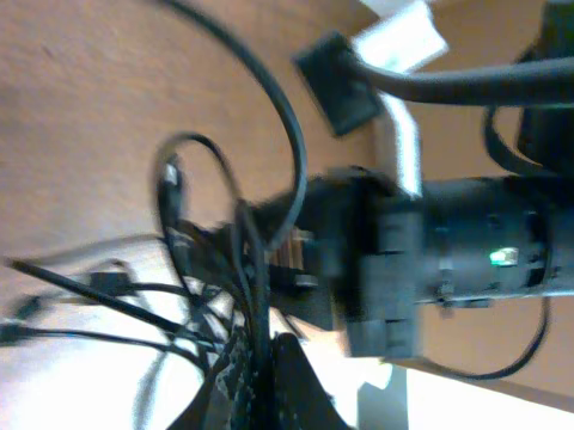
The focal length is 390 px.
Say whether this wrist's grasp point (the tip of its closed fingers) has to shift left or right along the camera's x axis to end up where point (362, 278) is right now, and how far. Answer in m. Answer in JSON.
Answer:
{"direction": "right", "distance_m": 0.033}

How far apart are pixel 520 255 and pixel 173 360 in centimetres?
35.7

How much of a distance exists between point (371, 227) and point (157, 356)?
0.322 meters

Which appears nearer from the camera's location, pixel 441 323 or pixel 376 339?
pixel 376 339

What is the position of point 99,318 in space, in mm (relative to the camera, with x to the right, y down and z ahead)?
(-167, 92, 338)

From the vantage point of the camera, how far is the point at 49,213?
0.991 feet

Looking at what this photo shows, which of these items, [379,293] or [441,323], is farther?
[441,323]

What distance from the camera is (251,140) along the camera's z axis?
514mm

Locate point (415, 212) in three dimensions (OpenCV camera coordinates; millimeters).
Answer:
(47, -1, 146)

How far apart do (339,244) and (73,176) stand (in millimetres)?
260

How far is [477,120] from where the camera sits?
2.749ft

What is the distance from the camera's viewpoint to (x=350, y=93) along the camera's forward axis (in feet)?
0.516

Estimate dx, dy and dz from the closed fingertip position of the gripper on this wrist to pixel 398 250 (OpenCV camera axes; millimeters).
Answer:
(45, -21, 47)

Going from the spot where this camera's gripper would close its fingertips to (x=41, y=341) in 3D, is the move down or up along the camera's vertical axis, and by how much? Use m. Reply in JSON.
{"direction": "down", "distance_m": 0.066}

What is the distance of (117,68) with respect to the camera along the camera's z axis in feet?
1.154

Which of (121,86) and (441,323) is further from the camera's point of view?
(441,323)

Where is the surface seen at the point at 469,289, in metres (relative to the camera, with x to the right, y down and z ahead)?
(0.076, 0.031, 0.164)

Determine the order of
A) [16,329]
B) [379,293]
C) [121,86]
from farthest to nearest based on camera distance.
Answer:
[121,86] > [16,329] > [379,293]

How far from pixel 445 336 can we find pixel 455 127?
1.561 ft

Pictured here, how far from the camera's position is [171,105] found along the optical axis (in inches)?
15.88

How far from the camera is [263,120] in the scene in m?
0.536

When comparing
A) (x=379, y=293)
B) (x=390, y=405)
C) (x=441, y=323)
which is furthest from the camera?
(x=390, y=405)

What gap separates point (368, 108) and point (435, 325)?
87.8 cm

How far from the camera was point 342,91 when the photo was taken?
0.157 m

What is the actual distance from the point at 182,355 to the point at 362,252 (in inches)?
13.05

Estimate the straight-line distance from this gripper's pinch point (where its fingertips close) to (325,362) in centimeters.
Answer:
64.0

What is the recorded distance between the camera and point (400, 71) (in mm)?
156
